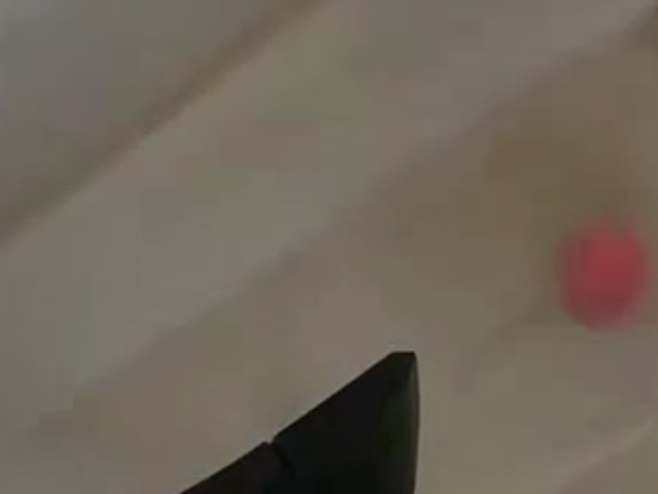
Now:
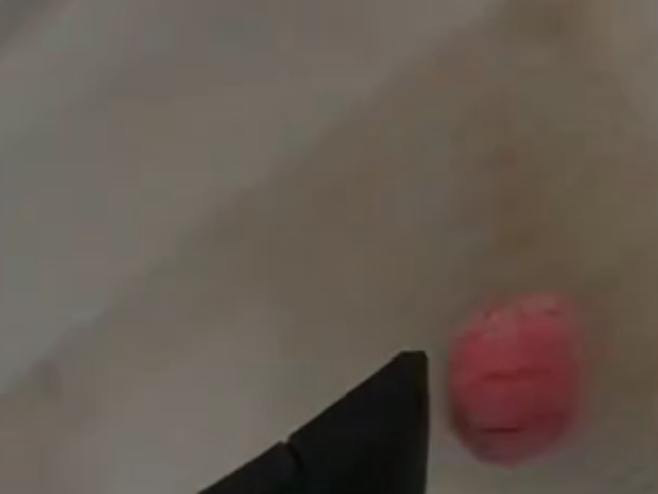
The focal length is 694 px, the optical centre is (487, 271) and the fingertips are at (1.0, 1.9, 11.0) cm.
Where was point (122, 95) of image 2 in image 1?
[346, 81]
